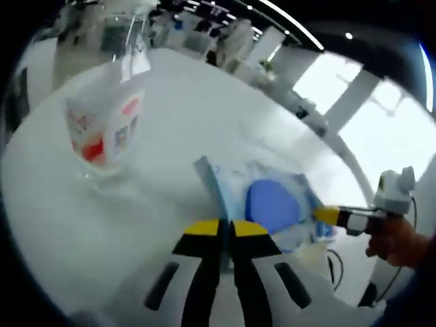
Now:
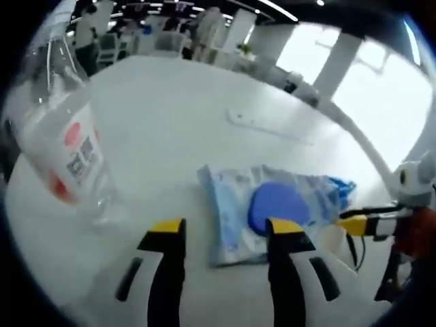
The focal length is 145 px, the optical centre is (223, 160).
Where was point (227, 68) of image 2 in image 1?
[245, 81]
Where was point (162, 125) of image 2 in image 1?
[180, 120]
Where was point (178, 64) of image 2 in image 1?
[202, 66]
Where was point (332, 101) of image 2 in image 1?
[339, 135]
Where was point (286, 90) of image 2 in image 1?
[297, 115]
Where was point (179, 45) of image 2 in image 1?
[206, 48]
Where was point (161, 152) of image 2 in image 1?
[175, 144]
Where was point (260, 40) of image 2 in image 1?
[283, 61]
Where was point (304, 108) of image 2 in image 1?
[310, 135]
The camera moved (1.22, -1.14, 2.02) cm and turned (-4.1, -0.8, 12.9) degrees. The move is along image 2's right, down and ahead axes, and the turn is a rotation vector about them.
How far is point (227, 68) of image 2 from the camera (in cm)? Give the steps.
Same point in image 1: (245, 81)
Lens distortion: too large to triangulate
Estimated depth ≈ 239.9 cm
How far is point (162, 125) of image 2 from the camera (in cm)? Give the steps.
Same point in image 1: (180, 120)
Lens distortion: too large to triangulate
Estimated depth ≈ 22.1 cm
